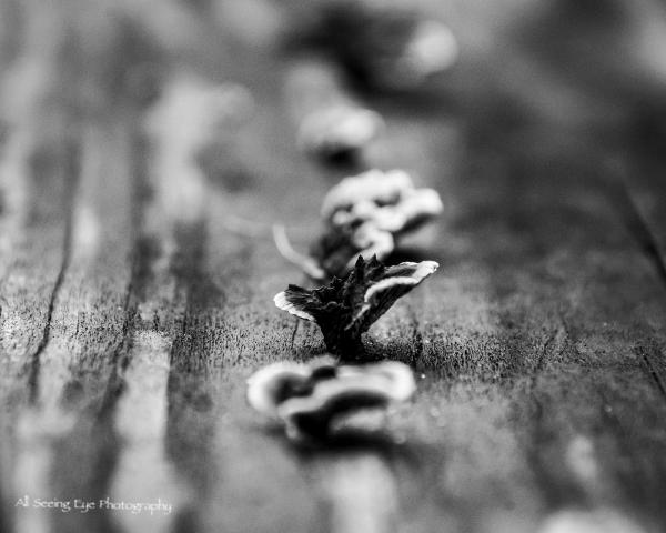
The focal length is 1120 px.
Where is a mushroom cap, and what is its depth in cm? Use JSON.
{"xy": [325, 392], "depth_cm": 9.8}
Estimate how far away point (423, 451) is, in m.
0.102
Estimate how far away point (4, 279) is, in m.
0.123
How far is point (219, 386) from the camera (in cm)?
10.8
